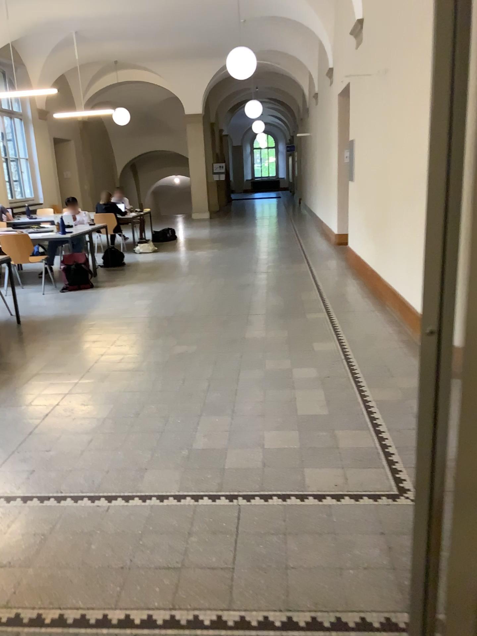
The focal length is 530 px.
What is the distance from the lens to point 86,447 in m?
2.98

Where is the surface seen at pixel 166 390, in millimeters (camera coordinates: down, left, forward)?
(557, 500, 3725)

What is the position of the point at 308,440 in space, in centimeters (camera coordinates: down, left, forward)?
(72, -40, 297)

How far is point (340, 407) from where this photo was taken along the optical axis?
3.35 meters

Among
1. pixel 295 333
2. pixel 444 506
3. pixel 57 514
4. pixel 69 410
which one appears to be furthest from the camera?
pixel 295 333

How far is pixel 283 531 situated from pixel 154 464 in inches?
33.5

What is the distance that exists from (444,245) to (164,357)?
3.47 meters

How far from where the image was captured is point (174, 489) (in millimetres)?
2543

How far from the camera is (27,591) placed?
194 cm

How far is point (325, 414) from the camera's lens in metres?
3.26

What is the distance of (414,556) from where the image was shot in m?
1.30

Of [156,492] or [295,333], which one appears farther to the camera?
[295,333]

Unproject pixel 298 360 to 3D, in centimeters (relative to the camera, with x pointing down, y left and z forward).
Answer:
(39, -48, 418)

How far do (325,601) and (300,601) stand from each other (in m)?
0.09

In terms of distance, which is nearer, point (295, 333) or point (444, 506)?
point (444, 506)

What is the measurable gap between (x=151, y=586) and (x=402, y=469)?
52.0 inches

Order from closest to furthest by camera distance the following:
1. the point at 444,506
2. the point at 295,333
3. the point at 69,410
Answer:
the point at 444,506
the point at 69,410
the point at 295,333

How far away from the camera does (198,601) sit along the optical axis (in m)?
1.86

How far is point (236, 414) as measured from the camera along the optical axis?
130 inches

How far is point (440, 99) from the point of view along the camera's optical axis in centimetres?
104

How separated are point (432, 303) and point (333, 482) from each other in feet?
5.35

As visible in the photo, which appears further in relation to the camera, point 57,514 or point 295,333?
point 295,333

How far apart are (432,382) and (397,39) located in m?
4.48
